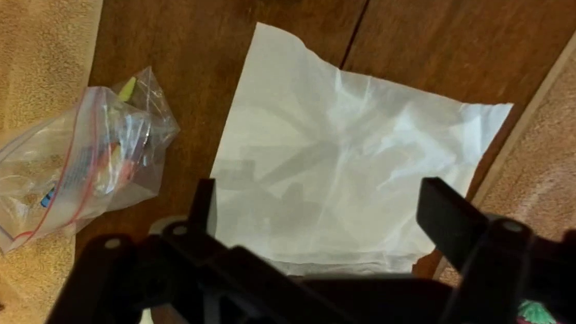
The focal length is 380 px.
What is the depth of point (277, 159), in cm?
30.1
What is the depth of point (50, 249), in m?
0.323
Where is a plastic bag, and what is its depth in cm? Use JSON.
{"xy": [33, 196], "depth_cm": 28.5}
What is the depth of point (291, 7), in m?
0.264
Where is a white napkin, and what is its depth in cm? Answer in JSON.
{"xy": [336, 139], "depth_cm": 29.2}
